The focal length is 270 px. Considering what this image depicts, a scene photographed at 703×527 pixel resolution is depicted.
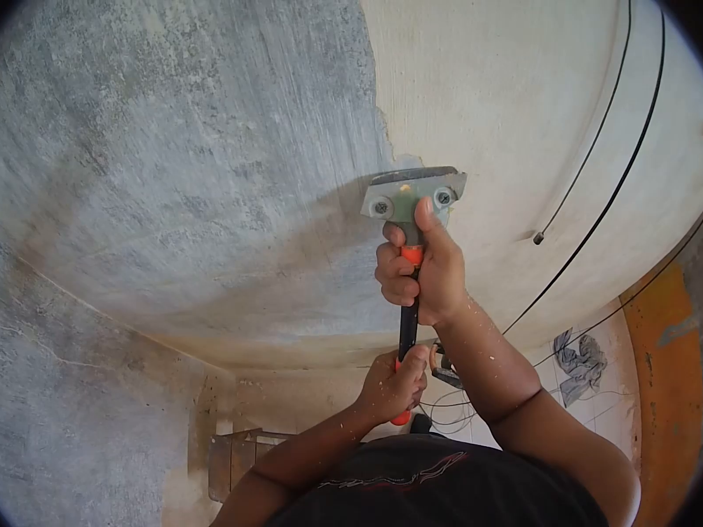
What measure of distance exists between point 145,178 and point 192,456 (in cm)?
121.8

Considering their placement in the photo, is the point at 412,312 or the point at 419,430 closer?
the point at 412,312

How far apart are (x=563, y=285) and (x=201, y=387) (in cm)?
144.9

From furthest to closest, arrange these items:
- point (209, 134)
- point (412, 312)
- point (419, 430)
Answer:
1. point (419, 430)
2. point (412, 312)
3. point (209, 134)

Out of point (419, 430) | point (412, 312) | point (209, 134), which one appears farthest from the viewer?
point (419, 430)

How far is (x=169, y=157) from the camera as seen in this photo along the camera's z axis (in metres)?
0.195

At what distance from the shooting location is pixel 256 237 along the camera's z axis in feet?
1.035

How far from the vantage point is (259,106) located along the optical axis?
0.172 m

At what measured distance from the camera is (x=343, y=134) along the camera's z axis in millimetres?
203

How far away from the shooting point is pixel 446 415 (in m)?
1.210

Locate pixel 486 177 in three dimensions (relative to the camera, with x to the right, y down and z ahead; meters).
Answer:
(0.139, -0.089, 0.243)

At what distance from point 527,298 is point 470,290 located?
0.204 m

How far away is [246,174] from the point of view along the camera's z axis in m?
0.230

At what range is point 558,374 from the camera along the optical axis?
49.08 inches

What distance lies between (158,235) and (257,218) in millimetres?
151

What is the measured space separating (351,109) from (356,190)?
91 mm

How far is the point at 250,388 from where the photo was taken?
1.291 metres

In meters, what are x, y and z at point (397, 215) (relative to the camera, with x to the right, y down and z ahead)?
(0.042, -0.043, 0.240)

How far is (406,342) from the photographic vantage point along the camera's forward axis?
0.287 m

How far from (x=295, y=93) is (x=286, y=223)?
15.7 cm

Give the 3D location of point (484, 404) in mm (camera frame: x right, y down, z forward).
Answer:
(177, 182, 289)
